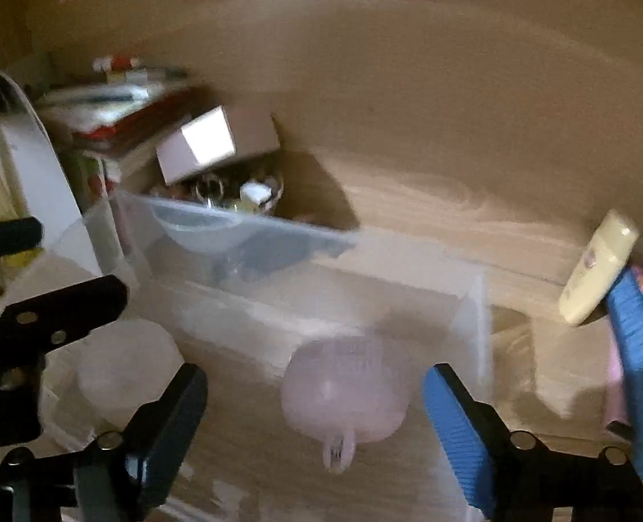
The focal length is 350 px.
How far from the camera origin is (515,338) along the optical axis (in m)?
0.23

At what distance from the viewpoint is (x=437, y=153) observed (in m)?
0.25

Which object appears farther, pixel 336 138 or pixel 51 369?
pixel 336 138

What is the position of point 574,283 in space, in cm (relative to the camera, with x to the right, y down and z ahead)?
(20.9, 1.5, 23.6)

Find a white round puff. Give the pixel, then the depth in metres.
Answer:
(129, 364), 0.168 metres

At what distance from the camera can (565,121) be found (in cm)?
19.7

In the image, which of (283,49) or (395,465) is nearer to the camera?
(395,465)

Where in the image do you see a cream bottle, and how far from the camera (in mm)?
(599, 267), 203 mm

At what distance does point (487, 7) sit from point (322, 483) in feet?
1.01

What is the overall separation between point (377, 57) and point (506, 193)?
144mm

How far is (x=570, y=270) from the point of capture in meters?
0.26

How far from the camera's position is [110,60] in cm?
26.0

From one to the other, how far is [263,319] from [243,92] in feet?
0.61

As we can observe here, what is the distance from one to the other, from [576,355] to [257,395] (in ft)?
0.80

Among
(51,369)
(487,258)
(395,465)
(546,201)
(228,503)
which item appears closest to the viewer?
(228,503)

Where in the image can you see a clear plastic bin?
[482,301]

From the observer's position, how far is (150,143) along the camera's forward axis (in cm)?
23.8

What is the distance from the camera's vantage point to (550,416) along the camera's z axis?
18.3 cm

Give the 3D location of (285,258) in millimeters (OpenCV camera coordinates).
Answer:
(-22, -1, 213)

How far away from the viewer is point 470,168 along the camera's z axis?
0.819 feet
